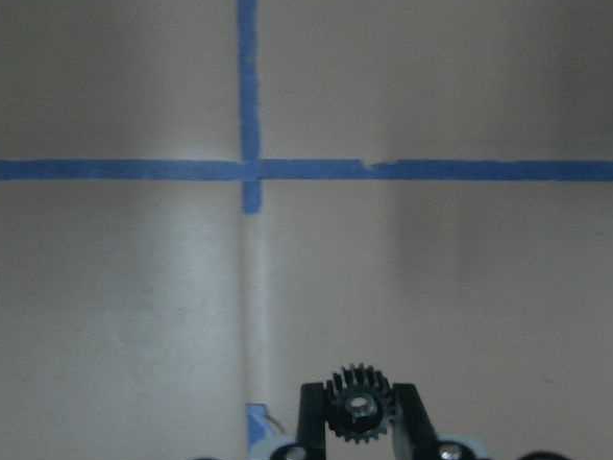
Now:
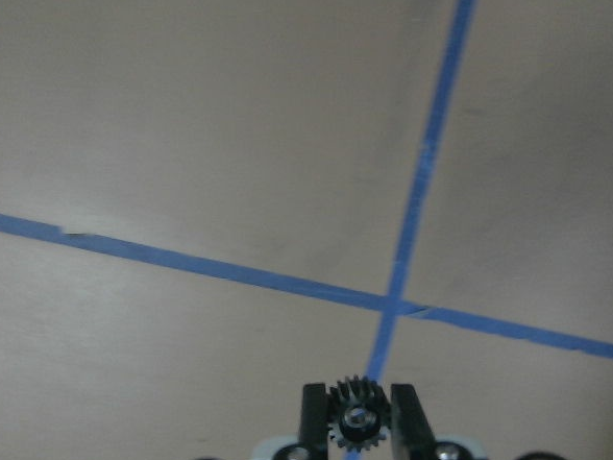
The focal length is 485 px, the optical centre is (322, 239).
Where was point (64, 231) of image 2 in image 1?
[367, 162]
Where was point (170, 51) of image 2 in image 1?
out of view
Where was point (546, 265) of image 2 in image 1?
out of view
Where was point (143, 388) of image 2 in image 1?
[472, 328]
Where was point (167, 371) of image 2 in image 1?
[497, 304]
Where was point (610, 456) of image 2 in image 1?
out of view
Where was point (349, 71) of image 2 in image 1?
out of view
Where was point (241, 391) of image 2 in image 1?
[583, 312]
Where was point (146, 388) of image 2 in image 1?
[476, 328]
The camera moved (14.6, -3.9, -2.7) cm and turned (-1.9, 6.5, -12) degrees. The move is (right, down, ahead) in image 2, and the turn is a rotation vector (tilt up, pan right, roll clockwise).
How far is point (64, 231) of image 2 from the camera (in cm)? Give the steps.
Same point in image 1: (367, 162)
Lens distortion: small
Corrected for the turn = (367, 162) rotated by (1.9, -6.5, 12) degrees = (329, 151)
Disparity in x = 329 - 64 = 265 px
Pixels from centre = 329 - 322 = 7 px
Depth = (focal length × move right - pixels from centre × move ahead) / disparity = (485 × 14.6 - 7 × (-2.7)) / 265 = (7081 - (-18.9)) / 265 = 7099.9 / 265 = 26.8 cm
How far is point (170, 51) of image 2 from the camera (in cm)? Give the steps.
Same point in image 1: out of view, so can't triangulate
Depth ≈ 25.4 cm
